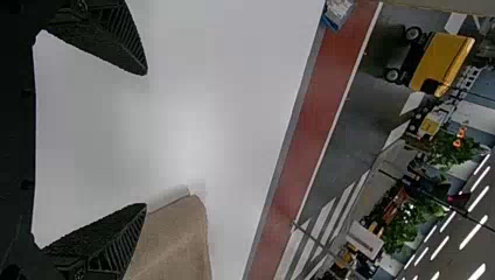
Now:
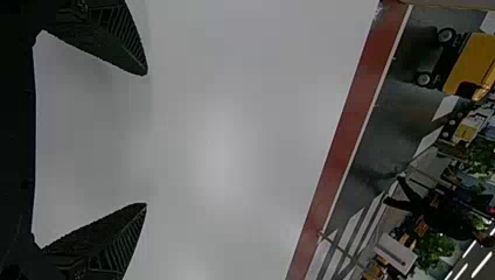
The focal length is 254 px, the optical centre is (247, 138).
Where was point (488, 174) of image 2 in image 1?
[448, 165]
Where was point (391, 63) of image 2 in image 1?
[362, 59]
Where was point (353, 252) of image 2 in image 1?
[325, 241]
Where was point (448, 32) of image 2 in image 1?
[415, 30]
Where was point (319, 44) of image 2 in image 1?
[262, 35]
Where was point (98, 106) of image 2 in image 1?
out of view
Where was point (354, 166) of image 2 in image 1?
[326, 157]
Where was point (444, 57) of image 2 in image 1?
[411, 54]
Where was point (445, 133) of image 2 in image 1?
[412, 127]
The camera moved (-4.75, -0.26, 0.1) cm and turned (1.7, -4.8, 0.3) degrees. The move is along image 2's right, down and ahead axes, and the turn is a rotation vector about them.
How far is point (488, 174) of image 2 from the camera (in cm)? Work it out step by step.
Match in image 1: (448, 165)
Lens distortion: small
Without the rotation = (448, 165) rotated by (-1.7, 4.8, -0.3) degrees = (486, 174)
Parallax in x = 486 - 488 = -2 px, too small to triangulate
Estimated depth ~ 665.1 cm
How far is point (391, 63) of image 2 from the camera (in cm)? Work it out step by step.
Match in image 1: (362, 59)
Lens distortion: small
Without the rotation = (362, 59) rotated by (-1.7, 4.8, -0.3) degrees = (387, 63)
Parallax in x = 387 - 391 = -4 px, too small to triangulate
Estimated depth ~ 259.4 cm
